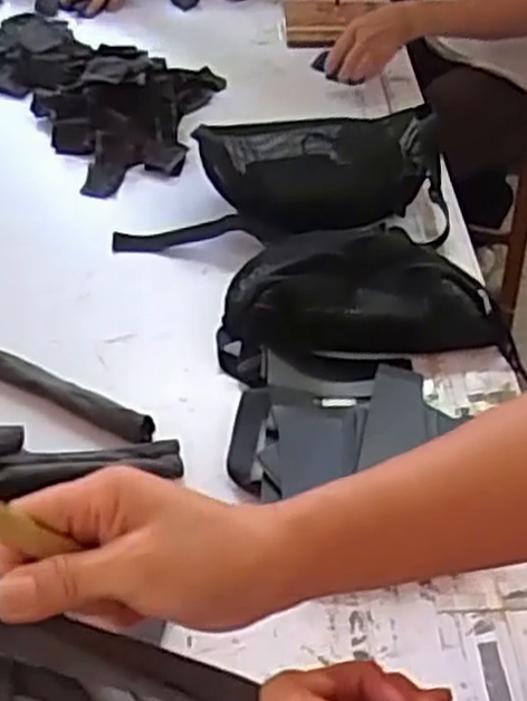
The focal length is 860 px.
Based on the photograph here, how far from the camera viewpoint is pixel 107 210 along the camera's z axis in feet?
3.463

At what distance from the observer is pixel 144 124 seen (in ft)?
3.652

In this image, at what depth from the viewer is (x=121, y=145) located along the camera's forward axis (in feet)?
3.588

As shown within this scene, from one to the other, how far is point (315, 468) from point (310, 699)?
0.411 metres

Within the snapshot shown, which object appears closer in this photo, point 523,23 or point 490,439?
point 490,439

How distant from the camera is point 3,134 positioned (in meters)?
1.150

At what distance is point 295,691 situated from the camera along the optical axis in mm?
380

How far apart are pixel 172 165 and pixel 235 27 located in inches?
15.38

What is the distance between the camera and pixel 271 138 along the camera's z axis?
1.045m

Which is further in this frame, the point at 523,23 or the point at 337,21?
the point at 337,21

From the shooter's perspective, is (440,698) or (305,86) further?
(305,86)

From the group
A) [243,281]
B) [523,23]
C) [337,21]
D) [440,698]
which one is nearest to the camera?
[440,698]

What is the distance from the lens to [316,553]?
391 mm

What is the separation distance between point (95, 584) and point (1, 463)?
16.44 inches

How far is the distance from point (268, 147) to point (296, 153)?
0.039m

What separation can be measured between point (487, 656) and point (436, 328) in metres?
0.329

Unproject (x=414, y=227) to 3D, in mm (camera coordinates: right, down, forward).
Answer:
(185, -151, 1033)

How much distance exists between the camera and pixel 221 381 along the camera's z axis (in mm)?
869

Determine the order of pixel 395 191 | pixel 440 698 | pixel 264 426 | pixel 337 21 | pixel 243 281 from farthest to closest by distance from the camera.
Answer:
pixel 337 21, pixel 395 191, pixel 243 281, pixel 264 426, pixel 440 698

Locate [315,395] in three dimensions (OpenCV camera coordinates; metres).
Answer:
(0.051, 0.044, 0.844)

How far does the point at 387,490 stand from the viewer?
0.407 m

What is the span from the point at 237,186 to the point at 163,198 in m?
0.098

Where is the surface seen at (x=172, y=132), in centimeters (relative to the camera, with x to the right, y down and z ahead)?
(-12.3, -29.6, 115.1)
